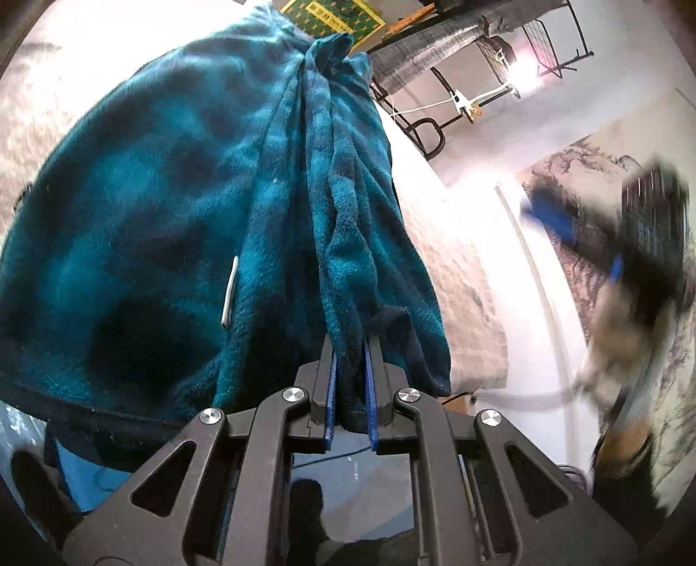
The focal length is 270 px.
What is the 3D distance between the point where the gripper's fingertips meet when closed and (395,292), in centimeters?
4.3

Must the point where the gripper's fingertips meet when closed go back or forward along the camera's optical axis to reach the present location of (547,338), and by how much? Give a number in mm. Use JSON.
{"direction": "forward", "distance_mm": 796}

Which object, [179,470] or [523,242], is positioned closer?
[179,470]

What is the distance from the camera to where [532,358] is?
94.7cm

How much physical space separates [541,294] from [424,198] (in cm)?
91.8

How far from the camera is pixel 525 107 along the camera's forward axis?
1.115 metres

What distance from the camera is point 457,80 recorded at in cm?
112.8

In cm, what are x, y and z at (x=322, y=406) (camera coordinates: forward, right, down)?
(7.5, -0.7, 3.9)

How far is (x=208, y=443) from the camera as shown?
0.178ft

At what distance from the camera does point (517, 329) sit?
40.75 inches

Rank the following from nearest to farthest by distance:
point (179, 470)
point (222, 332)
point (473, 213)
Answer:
point (179, 470), point (222, 332), point (473, 213)

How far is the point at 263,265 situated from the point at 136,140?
12.1cm

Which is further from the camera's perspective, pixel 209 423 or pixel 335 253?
pixel 335 253

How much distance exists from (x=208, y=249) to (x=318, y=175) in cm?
7.5

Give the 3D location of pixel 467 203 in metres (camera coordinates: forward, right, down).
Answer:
(1.192, 0.601, -0.368)

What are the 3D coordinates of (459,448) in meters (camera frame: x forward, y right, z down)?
(0.062, 0.034, 0.051)

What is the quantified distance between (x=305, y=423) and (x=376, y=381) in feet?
0.094

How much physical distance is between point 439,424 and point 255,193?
0.495 feet

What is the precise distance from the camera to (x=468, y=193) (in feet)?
3.957

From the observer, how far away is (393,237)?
0.171 m

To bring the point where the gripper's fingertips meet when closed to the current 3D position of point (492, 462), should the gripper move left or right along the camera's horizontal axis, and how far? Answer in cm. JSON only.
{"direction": "right", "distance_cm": 3.7}

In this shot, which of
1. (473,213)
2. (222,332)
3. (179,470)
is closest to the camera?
(179,470)

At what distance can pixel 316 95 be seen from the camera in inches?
7.83

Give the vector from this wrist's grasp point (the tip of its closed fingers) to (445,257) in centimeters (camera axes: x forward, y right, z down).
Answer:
(33.4, 18.2, -7.3)

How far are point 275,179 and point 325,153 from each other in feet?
0.118

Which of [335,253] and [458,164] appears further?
[458,164]

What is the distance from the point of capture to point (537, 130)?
3.443 ft
